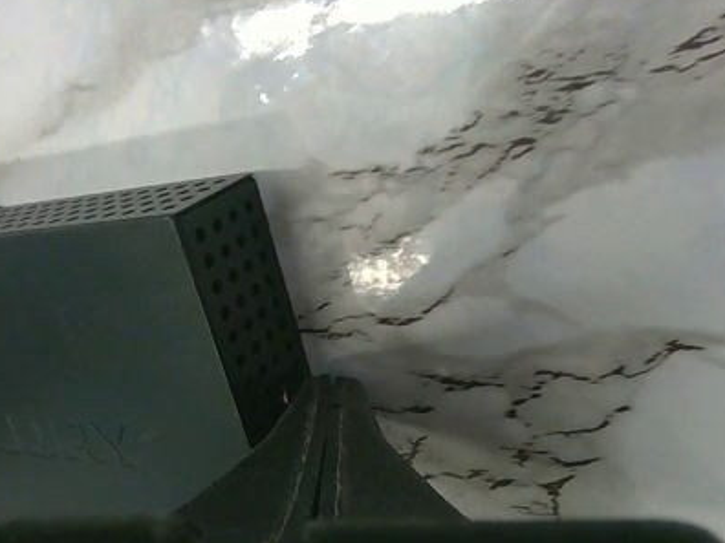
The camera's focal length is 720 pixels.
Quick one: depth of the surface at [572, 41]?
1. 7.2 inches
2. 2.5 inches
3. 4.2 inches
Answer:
3.
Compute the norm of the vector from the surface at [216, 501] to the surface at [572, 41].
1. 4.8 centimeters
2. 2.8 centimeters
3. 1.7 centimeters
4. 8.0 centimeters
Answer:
4.
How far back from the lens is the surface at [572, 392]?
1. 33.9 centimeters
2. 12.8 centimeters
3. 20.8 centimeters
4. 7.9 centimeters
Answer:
2.
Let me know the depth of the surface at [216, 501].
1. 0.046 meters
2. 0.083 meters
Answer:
2.
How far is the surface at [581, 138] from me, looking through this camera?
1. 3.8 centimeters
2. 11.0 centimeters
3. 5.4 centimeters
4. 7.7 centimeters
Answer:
2.
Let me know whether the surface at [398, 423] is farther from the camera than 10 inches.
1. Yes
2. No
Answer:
2.
